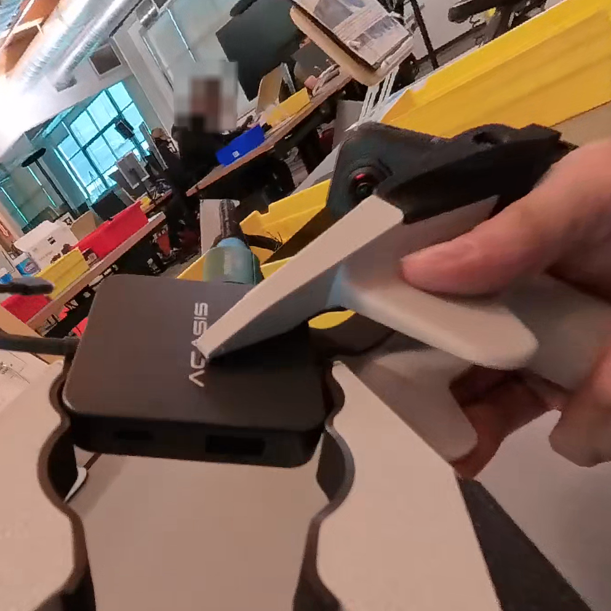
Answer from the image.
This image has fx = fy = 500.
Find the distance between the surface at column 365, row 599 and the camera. Somewhere near 6.6 cm.
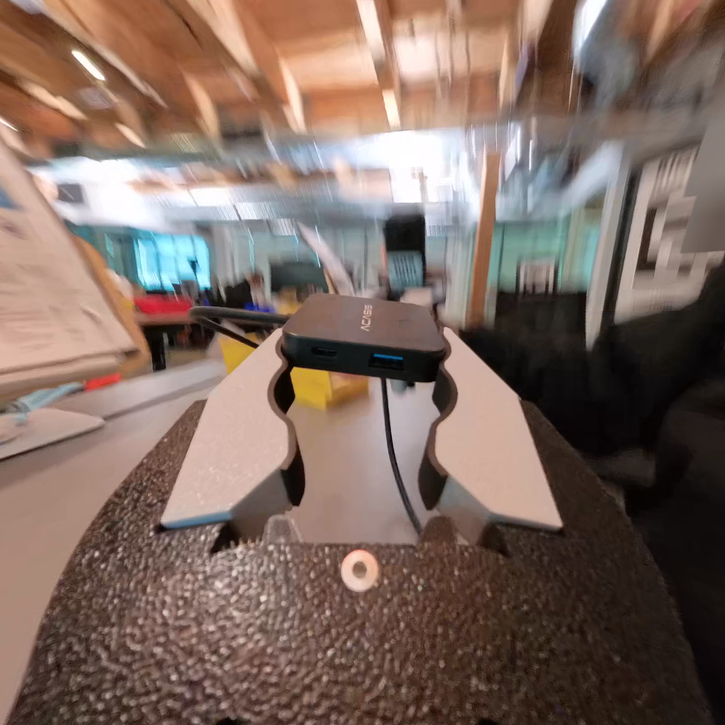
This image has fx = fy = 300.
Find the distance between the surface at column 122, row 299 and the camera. Somewhere near 50.7 cm.
